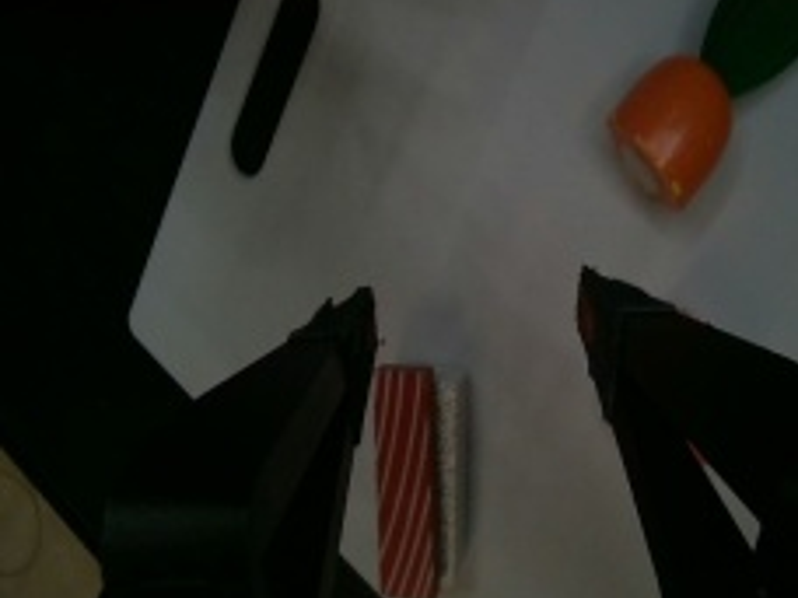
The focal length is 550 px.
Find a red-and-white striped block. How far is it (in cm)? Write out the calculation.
Position in the image: (407, 396)
Edges: (379, 484), (435, 484)
Apparent size = 435 − 379 = 56 px
True size ≈ 2.6 cm
Distance from the camera = focal length × true size / apparent size = 550 × 2.6 / 56 = 25.5 cm
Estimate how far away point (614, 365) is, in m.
0.125
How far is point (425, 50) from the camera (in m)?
0.255
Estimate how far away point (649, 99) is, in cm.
19.8
